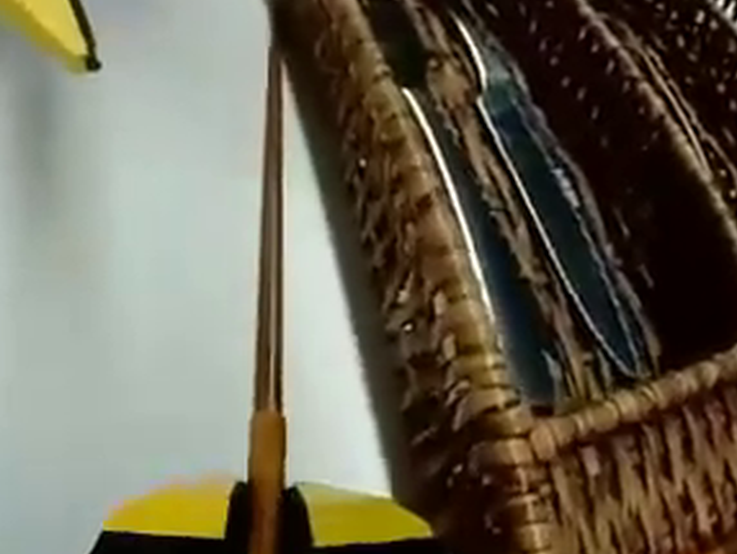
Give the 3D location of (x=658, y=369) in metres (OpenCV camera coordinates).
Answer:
(0.087, 0.028, 0.145)

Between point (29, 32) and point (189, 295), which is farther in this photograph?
point (189, 295)

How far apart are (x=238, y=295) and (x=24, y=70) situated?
0.14 meters

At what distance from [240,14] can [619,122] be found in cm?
15.7

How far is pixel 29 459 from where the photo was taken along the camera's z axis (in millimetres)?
117

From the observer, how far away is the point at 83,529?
4.40 inches

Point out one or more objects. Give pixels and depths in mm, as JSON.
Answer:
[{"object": "long thin brown utensil", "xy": [266, 269], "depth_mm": 152}, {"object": "brown wicker tray", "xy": [459, 372], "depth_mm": 94}]

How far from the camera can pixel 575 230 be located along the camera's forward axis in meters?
0.16

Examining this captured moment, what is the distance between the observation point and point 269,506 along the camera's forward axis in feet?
0.37

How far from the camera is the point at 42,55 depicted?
18.9 centimetres

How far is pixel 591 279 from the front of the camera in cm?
15.5

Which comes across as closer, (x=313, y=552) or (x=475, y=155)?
(x=313, y=552)

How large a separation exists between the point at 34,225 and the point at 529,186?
158 millimetres

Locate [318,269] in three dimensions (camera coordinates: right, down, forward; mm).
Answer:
(-14, -2, 155)

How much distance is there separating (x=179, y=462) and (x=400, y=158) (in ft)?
0.29

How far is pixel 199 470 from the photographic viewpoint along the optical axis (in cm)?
12.4

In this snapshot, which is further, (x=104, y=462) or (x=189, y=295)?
(x=189, y=295)

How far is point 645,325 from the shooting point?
0.15 meters
